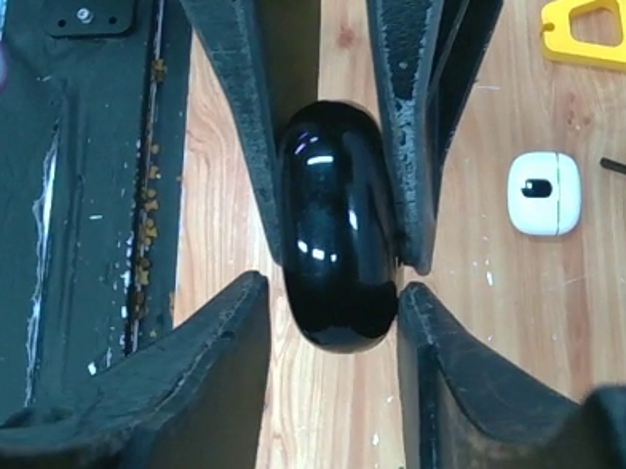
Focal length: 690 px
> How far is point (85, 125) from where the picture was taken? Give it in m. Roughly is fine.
Maybe 0.51 metres.
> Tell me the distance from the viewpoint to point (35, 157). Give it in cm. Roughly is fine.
It's 51 centimetres away.
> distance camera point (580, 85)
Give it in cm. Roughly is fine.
The depth is 45 centimetres.
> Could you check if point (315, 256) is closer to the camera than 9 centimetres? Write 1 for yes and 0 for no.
0
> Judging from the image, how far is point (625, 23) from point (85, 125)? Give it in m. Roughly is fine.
Around 0.39 metres.
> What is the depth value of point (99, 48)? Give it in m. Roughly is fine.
Roughly 0.52 metres from the viewpoint.
